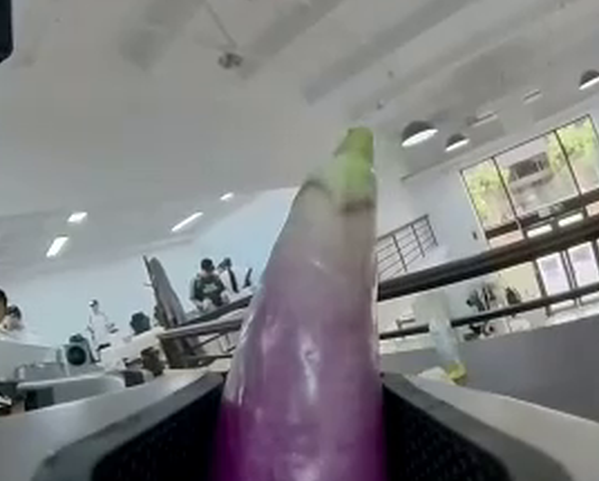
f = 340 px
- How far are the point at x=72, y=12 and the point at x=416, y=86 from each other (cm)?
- Approximately 487.8 cm.
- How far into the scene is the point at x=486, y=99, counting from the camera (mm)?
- Close to 5752 mm.
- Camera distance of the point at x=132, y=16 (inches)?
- The depth is 94.6 in.
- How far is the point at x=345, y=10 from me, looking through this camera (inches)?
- It's about 131.1 in away.
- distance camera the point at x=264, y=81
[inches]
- It's roughly 172.3 in from the lens.
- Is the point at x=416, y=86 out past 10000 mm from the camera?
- no
